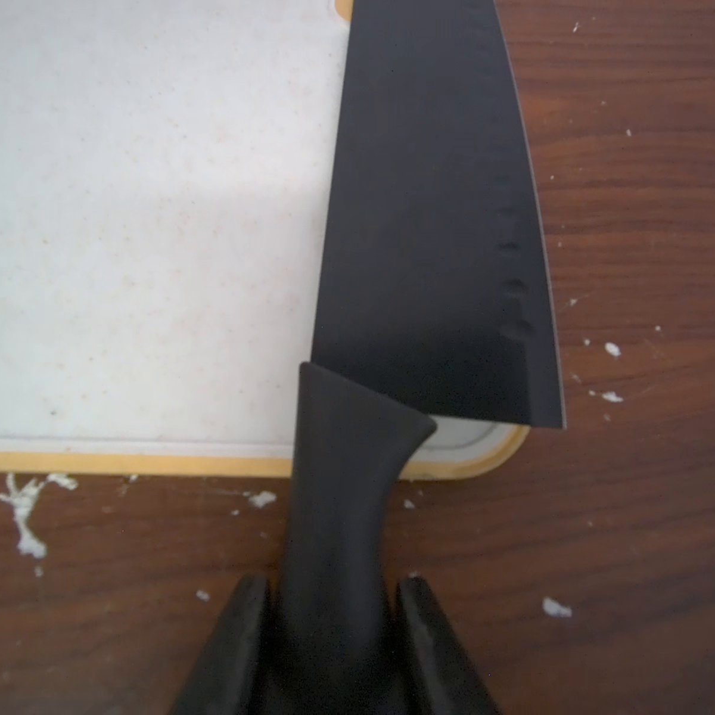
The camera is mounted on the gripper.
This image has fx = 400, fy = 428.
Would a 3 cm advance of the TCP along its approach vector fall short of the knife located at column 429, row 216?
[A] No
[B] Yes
[B]

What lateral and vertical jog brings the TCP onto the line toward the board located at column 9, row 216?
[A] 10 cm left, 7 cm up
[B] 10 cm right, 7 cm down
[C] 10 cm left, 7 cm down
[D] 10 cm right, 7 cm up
[A]

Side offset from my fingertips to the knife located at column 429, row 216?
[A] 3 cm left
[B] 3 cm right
[B]

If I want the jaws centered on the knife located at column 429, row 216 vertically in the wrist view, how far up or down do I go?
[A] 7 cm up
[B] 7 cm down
[A]

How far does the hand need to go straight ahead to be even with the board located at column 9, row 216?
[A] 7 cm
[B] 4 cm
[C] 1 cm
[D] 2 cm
[A]

